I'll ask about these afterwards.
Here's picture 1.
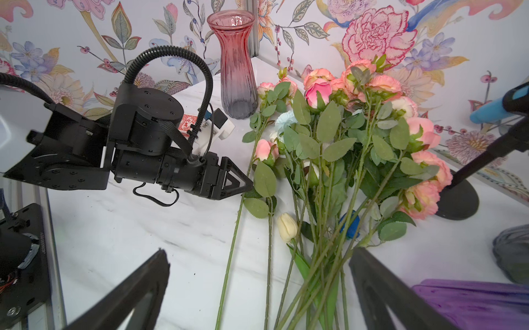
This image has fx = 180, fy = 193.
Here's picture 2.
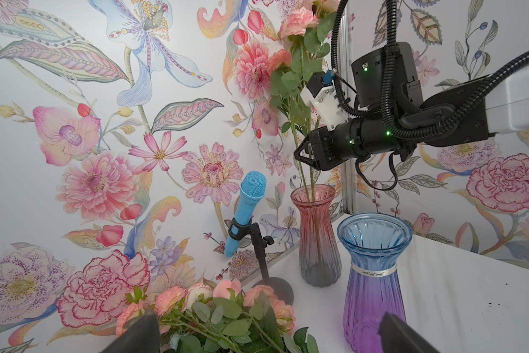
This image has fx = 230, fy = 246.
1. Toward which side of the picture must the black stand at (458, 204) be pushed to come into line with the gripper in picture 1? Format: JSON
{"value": "left"}
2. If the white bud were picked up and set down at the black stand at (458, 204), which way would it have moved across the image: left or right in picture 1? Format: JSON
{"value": "right"}
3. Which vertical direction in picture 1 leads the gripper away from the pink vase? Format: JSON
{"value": "down"}
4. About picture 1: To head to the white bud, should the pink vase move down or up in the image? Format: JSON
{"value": "down"}
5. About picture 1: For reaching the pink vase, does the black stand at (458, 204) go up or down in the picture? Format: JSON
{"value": "up"}
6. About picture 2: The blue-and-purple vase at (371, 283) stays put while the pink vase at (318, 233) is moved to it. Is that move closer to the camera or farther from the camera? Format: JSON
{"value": "closer"}
